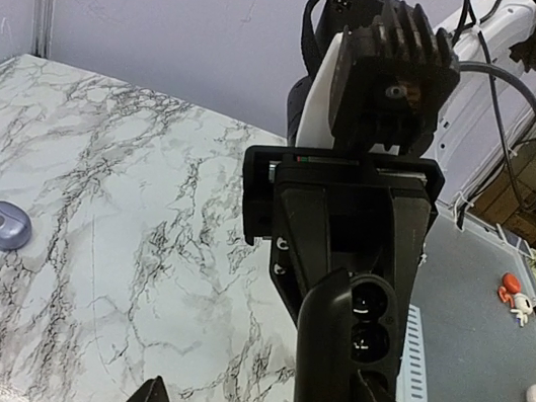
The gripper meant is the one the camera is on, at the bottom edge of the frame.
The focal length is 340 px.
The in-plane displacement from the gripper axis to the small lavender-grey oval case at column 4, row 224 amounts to 259 mm left and 38 mm down.
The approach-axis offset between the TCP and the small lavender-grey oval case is 195 mm.
